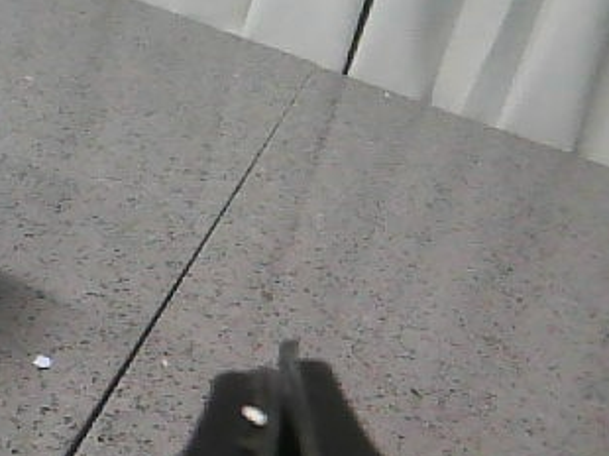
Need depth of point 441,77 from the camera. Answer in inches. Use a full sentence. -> The depth of point 441,77 is 30.6 in.
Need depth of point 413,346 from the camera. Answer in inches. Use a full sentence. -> The depth of point 413,346 is 19.3 in.
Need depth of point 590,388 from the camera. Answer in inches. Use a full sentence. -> The depth of point 590,388 is 19.9 in.
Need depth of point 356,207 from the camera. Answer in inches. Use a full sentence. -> The depth of point 356,207 is 23.4 in.
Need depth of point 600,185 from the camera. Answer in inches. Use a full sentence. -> The depth of point 600,185 is 28.7 in.
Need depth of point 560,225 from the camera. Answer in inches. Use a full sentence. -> The depth of point 560,225 is 25.8 in.
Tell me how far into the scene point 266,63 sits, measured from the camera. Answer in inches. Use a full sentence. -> Measured from the camera, point 266,63 is 29.5 in away.
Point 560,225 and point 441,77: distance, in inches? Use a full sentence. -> Point 560,225 and point 441,77 are 7.1 in apart.
